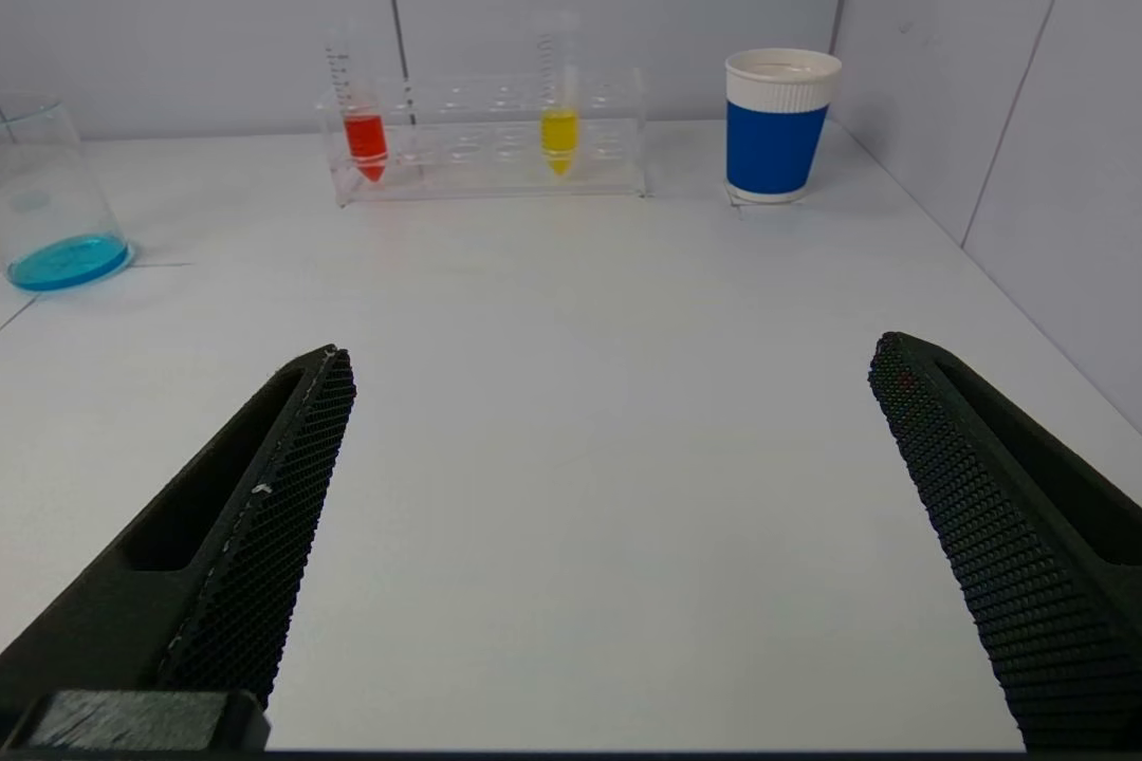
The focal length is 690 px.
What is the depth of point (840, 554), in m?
0.260
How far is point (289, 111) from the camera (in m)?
0.664
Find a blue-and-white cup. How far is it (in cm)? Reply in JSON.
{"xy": [781, 77], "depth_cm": 48.6}
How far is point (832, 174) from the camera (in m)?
0.545
